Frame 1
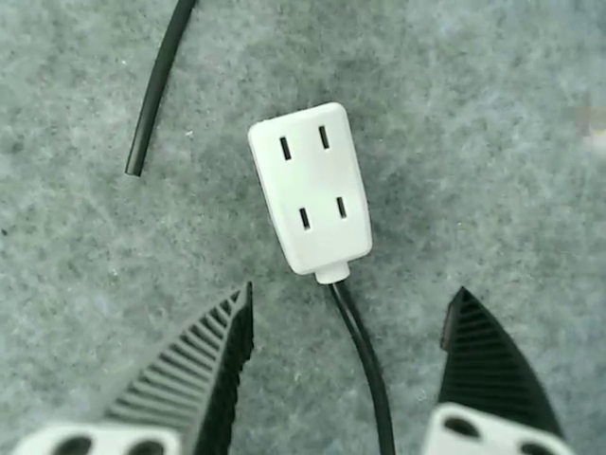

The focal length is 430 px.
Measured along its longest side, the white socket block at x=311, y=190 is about 5.7 cm.
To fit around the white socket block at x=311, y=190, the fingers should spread 3.0 cm.
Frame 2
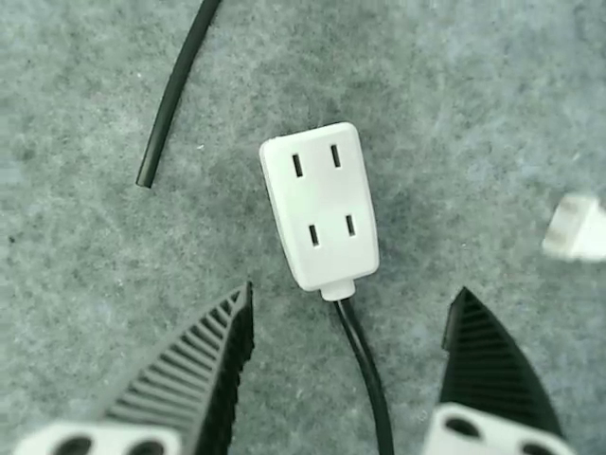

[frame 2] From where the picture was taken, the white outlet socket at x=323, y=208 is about 13.0 cm away.
